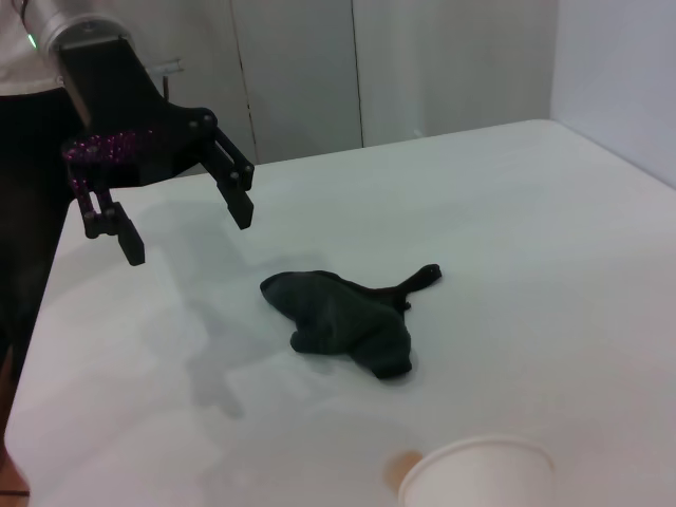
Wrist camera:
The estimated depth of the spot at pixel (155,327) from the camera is 49.2 cm.
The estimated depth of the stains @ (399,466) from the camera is 36.4 cm.
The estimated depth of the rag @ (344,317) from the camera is 43.2 cm.
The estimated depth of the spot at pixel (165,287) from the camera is 53.9 cm.
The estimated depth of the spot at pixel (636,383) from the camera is 40.7 cm.
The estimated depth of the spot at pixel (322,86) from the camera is 176.3 cm.
